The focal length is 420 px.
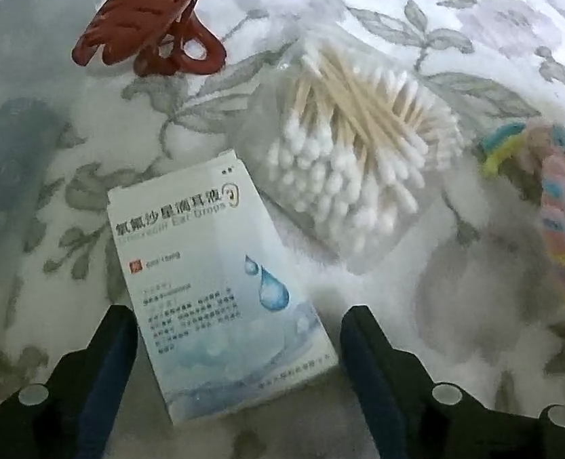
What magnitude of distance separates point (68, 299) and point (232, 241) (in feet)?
0.226

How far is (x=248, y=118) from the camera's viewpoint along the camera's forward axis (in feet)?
0.470

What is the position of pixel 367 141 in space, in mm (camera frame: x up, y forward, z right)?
(28, 130, 28)

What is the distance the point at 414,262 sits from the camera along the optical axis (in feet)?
0.455

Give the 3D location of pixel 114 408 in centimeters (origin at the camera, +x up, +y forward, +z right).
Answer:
(-4.4, 8.8, -3.9)

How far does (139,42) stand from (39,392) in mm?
114

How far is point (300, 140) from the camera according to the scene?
128 millimetres

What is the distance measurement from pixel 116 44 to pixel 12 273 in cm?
9.6

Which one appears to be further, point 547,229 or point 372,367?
point 547,229

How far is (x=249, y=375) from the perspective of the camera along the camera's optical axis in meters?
0.101

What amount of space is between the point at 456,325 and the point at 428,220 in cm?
3.9

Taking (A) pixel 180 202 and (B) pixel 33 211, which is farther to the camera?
(B) pixel 33 211

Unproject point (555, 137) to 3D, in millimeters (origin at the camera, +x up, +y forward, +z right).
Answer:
(32, 128, 103)

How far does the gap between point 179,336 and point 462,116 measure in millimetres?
145

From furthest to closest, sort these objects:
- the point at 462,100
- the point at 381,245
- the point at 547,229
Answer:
the point at 462,100 → the point at 381,245 → the point at 547,229

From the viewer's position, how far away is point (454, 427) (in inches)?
2.74

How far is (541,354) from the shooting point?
0.122 m

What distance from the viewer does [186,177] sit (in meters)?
0.124

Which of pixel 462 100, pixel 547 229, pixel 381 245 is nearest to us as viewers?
pixel 547 229

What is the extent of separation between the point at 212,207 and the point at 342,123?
0.167ft

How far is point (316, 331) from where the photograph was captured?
0.106 meters

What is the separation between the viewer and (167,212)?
0.390ft

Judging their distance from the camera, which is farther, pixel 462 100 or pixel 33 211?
pixel 462 100
